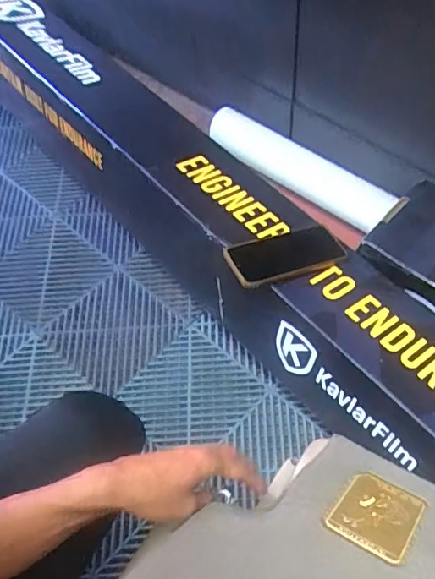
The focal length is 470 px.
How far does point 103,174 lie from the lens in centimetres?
100.9

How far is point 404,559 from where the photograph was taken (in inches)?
14.34

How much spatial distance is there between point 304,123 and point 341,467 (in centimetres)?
76.5

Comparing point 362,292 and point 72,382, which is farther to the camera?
point 72,382

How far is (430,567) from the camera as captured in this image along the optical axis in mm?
357

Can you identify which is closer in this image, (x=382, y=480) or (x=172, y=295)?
(x=382, y=480)

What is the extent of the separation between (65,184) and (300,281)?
0.645 metres

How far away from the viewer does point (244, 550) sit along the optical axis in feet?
1.197

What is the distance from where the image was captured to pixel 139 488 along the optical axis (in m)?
0.392

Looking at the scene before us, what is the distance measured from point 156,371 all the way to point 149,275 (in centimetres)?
20.7

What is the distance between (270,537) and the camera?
1.242 feet

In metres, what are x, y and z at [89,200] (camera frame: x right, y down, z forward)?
(-0.253, -0.166, 1.050)

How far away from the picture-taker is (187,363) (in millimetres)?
843

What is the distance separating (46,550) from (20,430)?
0.497 meters

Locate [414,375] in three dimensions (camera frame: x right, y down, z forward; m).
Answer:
(0.253, 0.111, 0.574)

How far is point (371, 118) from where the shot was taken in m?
0.951

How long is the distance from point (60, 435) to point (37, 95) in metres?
0.667

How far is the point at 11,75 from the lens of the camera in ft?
3.656

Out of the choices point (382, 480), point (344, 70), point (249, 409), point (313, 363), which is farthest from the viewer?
point (344, 70)

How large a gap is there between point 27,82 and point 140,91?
216mm

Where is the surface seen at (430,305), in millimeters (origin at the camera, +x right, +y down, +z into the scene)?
(307, 25, 658)

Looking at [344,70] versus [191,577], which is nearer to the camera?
[191,577]

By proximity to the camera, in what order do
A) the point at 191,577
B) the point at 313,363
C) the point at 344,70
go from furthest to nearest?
the point at 344,70 > the point at 313,363 > the point at 191,577
